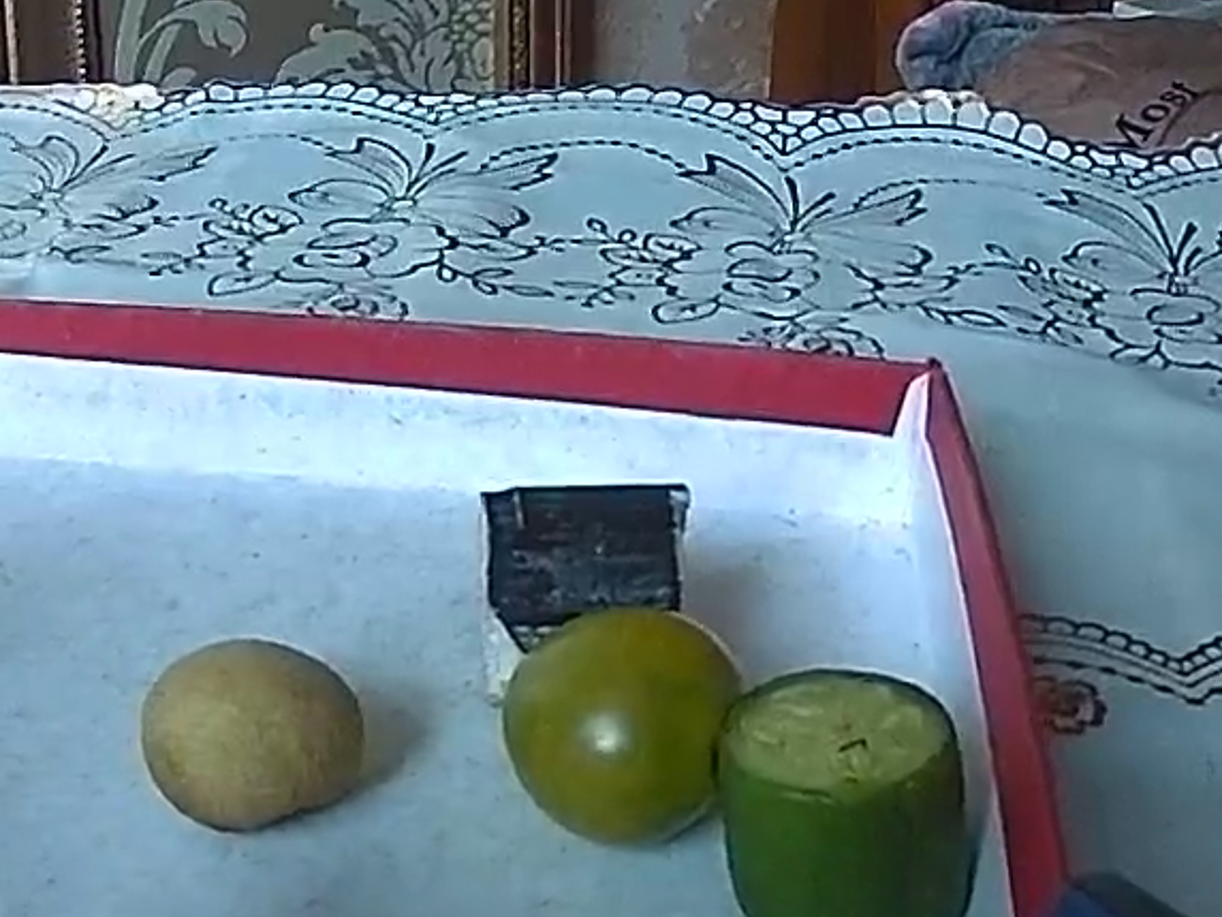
Query: From the camera's perspective, is 'to the left of the pale round fruit at (253,729)' a wrong description of where the green fruit at (609,721) is?
A: yes
B: no
Result: A: yes
Query: From the camera's view, which side of the green fruit at (609,721) should you push, right or left, to slide it toward the pale round fruit at (253,729)?
A: left
B: right
Result: B: right
